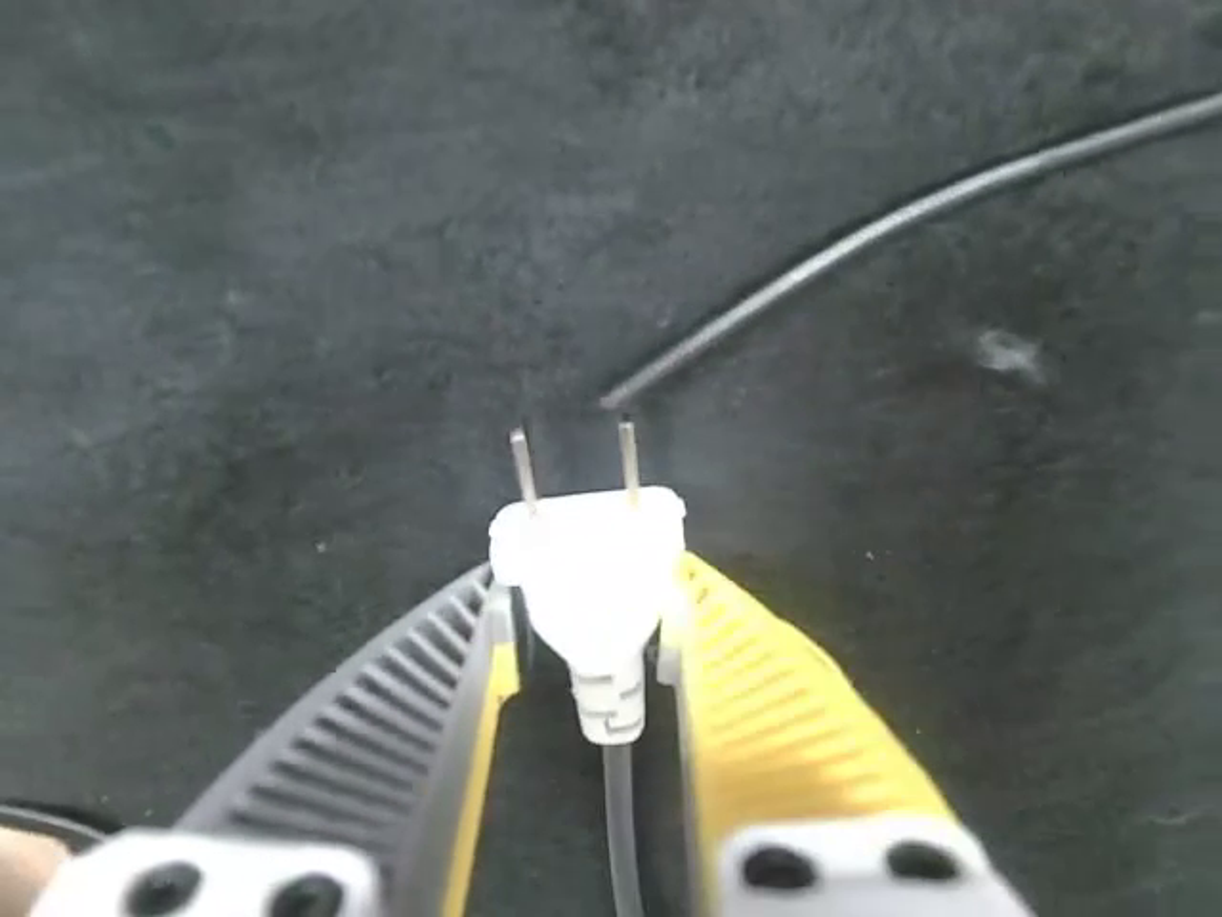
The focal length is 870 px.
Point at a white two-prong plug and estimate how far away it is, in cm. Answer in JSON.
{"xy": [592, 558], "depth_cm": 11.6}
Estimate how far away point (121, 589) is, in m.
0.128
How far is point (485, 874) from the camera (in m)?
0.157
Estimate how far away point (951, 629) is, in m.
0.135
